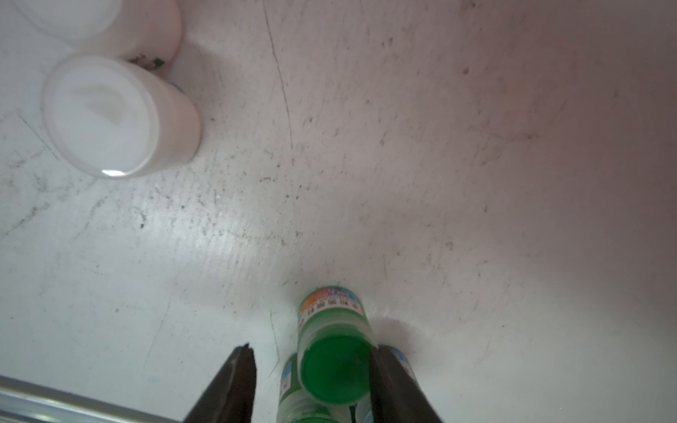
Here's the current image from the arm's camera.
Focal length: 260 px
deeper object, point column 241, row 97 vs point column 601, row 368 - Point column 601, row 368
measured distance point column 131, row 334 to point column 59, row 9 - 13 cm
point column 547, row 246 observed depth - 14 cm
